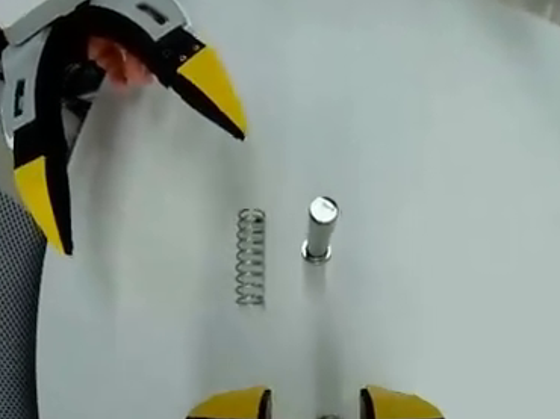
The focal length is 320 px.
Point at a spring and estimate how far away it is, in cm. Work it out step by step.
Pixel: (250, 257)
Opposite edges: (249, 209), (249, 304)
Apparent size = 304 - 209 = 95 px
Physical size: about 5.7 cm
Distance from the camera = focal length * physical size / apparent size = 320 * 5.7 / 95 = 19.2 cm
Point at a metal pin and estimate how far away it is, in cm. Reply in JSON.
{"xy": [324, 211], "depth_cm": 12.7}
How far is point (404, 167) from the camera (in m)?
0.204
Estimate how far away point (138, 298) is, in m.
0.171
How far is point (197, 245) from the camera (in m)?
0.182
